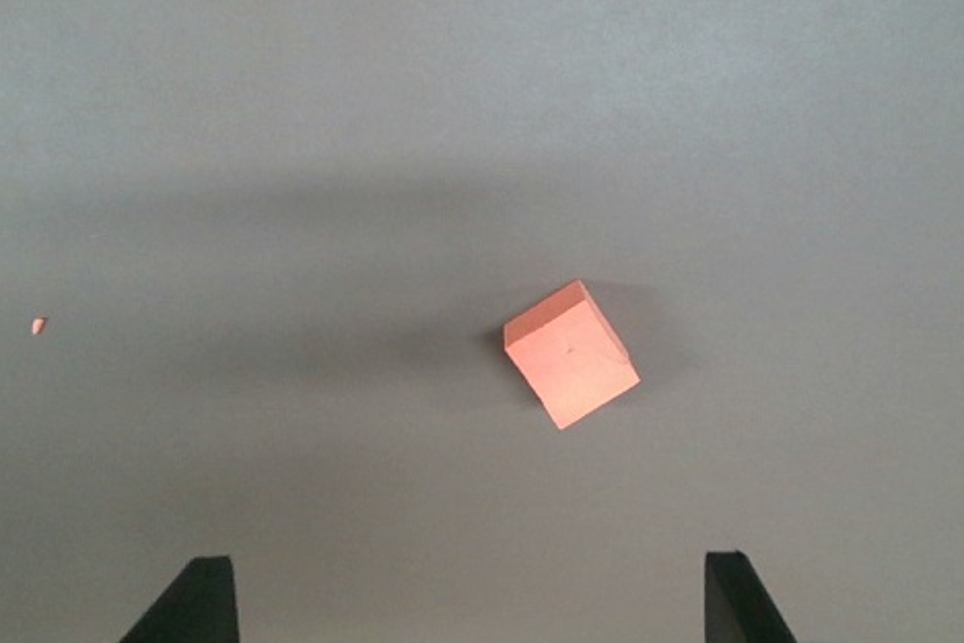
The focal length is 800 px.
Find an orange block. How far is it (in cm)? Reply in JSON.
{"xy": [563, 345], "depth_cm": 48.4}
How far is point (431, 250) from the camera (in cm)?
53.0
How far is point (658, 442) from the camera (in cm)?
55.5
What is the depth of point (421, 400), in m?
0.552
